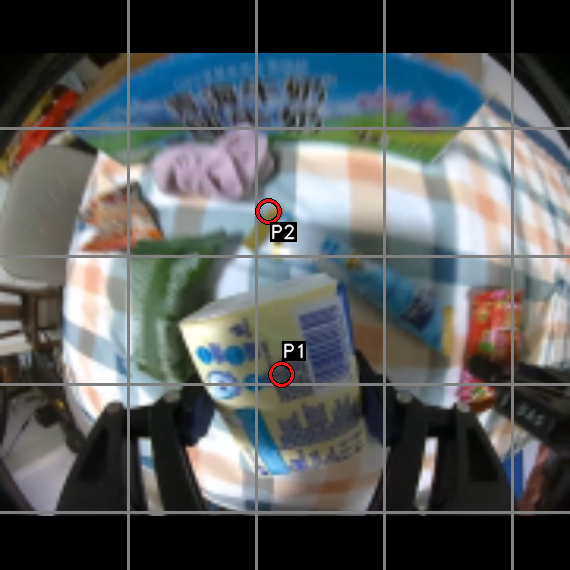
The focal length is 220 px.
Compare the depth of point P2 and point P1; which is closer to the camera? Point P1.
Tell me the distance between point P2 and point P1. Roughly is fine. 10 cm.
